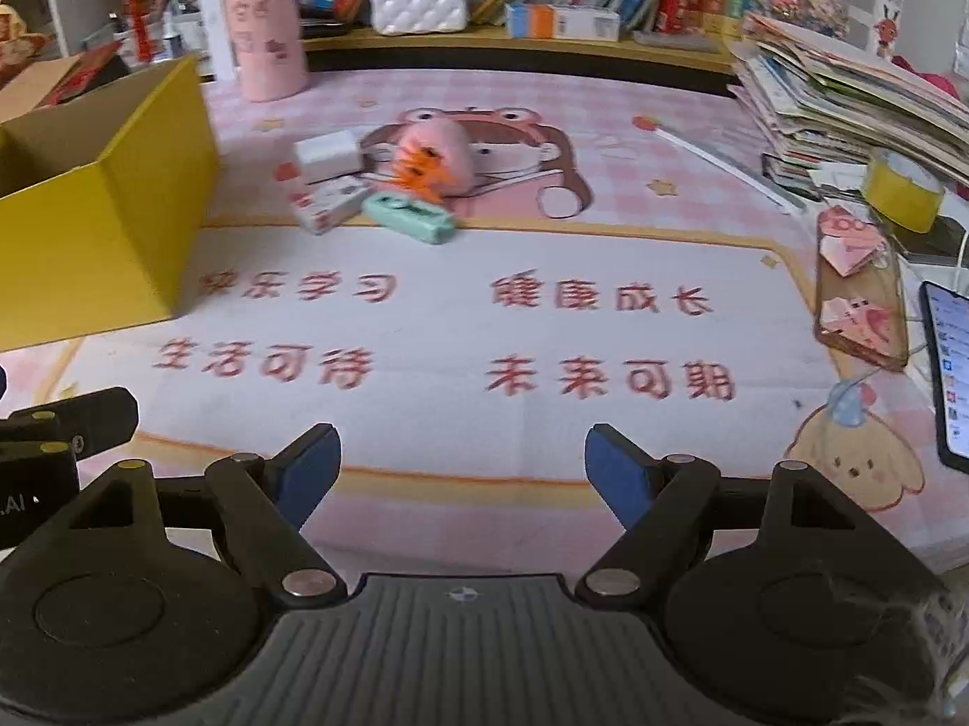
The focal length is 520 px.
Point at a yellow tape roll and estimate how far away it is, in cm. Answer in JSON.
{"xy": [895, 185], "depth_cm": 33.6}
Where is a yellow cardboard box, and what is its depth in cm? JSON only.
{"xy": [99, 185], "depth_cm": 22.6}
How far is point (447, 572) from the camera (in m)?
0.196
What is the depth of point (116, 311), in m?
0.285
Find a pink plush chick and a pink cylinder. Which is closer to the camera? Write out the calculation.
Pink plush chick: pixel (442, 135), depth ≈ 37.4 cm
Pink cylinder: pixel (261, 10), depth ≈ 49.7 cm
Compare the depths: 37.4 < 49.7
Closer: pink plush chick
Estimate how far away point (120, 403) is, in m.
0.137
